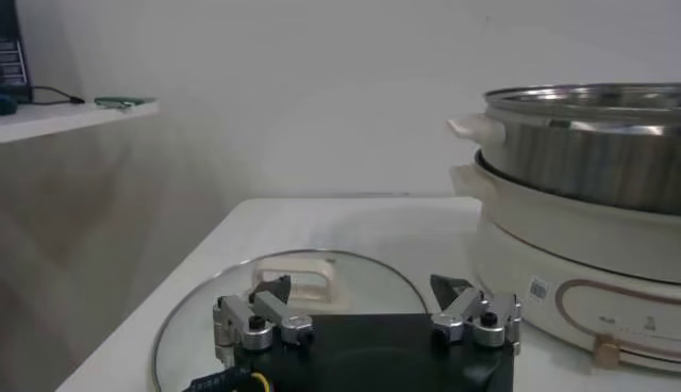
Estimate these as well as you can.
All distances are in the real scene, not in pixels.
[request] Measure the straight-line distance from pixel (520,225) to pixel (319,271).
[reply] 19.7 cm.
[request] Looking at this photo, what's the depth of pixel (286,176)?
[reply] 72.5 cm.
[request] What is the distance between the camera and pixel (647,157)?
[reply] 23.8 cm.
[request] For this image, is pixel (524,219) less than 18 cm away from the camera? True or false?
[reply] False.
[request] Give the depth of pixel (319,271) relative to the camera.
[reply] 34.7 cm.
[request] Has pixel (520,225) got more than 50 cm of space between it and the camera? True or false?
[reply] False.
